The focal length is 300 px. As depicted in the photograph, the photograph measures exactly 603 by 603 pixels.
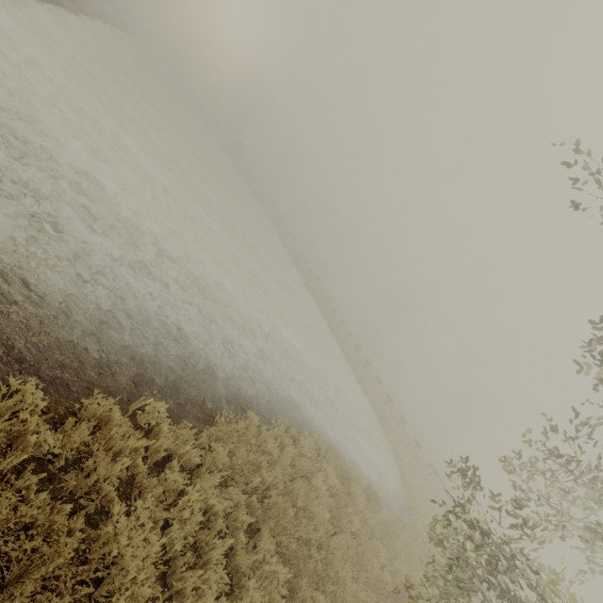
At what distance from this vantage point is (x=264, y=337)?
1232cm

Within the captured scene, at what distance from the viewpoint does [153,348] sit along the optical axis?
20.0 ft

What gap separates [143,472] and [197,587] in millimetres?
1578

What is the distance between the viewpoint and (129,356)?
5.41 m

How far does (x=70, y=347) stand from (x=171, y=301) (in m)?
3.46

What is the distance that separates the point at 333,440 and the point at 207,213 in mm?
14181

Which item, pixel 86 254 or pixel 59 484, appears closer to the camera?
pixel 59 484

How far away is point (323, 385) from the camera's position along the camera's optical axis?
15539mm

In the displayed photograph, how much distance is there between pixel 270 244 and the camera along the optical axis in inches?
1281

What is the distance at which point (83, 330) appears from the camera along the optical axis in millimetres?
4922

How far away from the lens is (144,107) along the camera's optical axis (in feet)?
71.2

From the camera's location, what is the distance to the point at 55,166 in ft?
24.3

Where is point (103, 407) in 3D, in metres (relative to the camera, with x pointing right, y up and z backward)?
(-2.52, -1.35, -3.83)

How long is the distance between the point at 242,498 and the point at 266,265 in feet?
63.0

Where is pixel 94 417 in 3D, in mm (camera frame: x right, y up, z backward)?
(-2763, -1554, -4027)

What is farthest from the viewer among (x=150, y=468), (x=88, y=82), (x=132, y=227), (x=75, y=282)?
(x=88, y=82)

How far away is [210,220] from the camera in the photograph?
57.3 ft

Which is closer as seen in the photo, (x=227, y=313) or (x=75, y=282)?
(x=75, y=282)

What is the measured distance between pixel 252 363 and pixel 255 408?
190cm

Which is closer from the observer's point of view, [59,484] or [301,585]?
[59,484]

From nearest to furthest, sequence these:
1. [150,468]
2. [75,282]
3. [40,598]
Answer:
[40,598] → [150,468] → [75,282]
